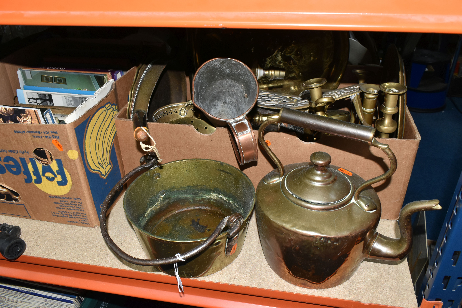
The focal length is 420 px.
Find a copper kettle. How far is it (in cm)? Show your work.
Location: (325, 210)
Edge pixels: (297, 111), (344, 281)
Size in pixels = sqrt((344 - 297)^2 + (281 - 111)^2) = 176 px
Physical size ≈ 27.4 cm
Distance = focal length * physical size / size in pixels = 420 * 27.4 / 176 = 65.4 cm
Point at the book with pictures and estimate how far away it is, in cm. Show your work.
Location: (62, 79)
Edge pixels: (17, 75), (109, 79)
Size in pixels = sqrt((109 - 17)^2 + (79 - 75)^2) = 92 px
Physical size ≈ 18.6 cm
Distance = focal length * physical size / size in pixels = 420 * 18.6 / 92 = 84.9 cm
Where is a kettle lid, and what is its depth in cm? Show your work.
Location: (317, 185)
Edge pixels: (283, 180), (353, 189)
Size in pixels = sqrt((353 - 283)^2 + (189 - 180)^2) = 71 px
Physical size ≈ 11.1 cm
Distance = focal length * physical size / size in pixels = 420 * 11.1 / 71 = 65.7 cm
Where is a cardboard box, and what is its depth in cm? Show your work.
Location: (284, 149)
Edge pixels: (118, 136), (411, 168)
Size in pixels = sqrt((411 - 118)^2 + (168 - 136)^2) = 295 px
Physical size ≈ 54.8 cm
Distance = focal length * physical size / size in pixels = 420 * 54.8 / 295 = 78.0 cm
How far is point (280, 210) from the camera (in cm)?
64.4
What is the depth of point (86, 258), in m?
0.751
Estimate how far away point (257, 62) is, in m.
0.921
